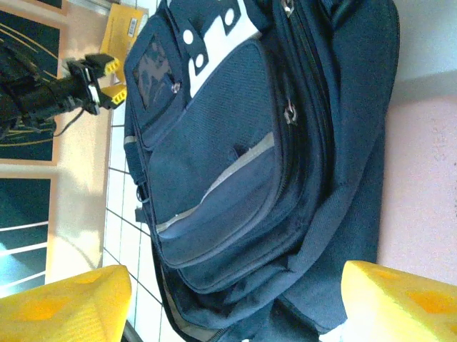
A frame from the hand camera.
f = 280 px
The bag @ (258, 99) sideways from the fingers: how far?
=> Around 1.9 centimeters right.
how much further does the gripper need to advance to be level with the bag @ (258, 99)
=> That'd be 13.5 centimeters.
